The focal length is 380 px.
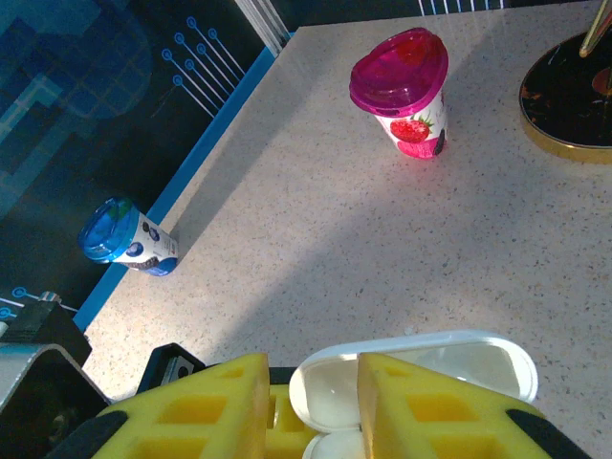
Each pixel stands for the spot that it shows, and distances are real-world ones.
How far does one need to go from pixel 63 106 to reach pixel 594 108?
661 millimetres

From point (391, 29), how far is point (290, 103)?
191 mm

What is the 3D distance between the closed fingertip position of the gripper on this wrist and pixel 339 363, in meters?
0.007

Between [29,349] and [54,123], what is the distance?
59.6 centimetres

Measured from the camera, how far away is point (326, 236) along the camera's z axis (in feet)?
1.45

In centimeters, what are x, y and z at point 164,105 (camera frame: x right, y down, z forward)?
(-25.1, -22.5, 65.6)

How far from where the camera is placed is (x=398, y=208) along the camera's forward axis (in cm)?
41.0

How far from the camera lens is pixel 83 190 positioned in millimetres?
601

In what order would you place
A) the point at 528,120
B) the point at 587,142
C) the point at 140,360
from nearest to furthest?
1. the point at 587,142
2. the point at 528,120
3. the point at 140,360

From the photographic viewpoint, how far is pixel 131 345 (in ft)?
1.71

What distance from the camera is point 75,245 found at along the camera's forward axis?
615 mm

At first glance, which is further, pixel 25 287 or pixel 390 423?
pixel 25 287

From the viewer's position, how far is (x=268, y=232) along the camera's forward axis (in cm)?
49.2

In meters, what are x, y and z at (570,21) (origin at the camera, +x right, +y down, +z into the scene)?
(0.293, -0.236, 0.413)

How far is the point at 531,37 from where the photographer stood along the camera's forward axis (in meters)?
0.43

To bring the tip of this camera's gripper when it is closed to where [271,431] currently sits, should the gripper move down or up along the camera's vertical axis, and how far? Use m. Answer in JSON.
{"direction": "down", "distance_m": 0.025}

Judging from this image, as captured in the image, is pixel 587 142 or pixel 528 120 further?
pixel 528 120

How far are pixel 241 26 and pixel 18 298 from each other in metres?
0.61

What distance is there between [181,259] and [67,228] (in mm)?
211

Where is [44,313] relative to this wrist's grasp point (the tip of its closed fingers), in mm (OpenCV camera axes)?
(-69, -14, 3)

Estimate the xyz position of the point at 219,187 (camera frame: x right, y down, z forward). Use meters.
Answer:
(-0.140, -0.072, 0.595)

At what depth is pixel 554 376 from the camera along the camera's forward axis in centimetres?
27.2

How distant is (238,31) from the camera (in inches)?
28.23

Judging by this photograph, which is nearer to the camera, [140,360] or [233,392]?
[233,392]

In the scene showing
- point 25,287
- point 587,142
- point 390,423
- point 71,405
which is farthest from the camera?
point 25,287

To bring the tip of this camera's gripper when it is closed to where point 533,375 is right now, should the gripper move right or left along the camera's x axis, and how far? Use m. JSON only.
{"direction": "right", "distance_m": 0.051}

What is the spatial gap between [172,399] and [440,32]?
22.74 inches
